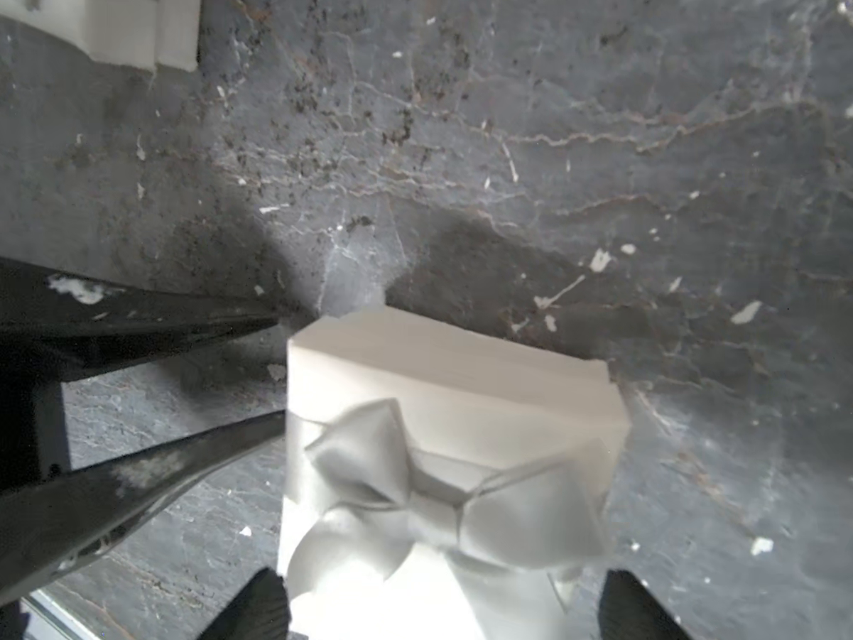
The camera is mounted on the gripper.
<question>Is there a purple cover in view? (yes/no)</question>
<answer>no</answer>
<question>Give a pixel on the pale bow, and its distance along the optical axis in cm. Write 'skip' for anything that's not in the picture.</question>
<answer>[435, 489], 10cm</answer>
